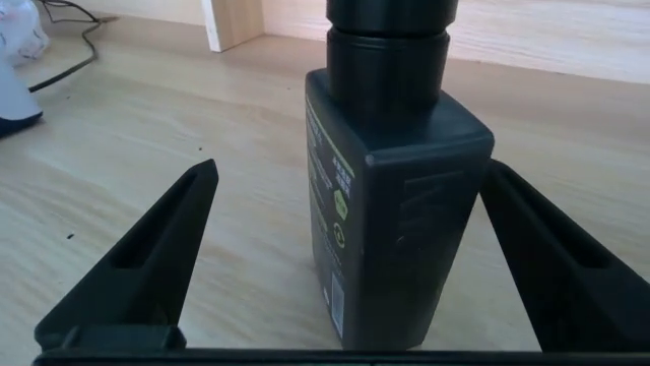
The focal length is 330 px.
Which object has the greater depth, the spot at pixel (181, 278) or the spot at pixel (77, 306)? spot at pixel (181, 278)
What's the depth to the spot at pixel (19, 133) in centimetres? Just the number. 29.0
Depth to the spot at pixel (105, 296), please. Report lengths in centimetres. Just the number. 6.6
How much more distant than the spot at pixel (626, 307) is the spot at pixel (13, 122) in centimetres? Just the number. 21.8
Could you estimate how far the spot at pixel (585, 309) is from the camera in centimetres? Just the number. 6.9
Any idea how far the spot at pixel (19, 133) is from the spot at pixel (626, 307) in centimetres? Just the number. 40.7
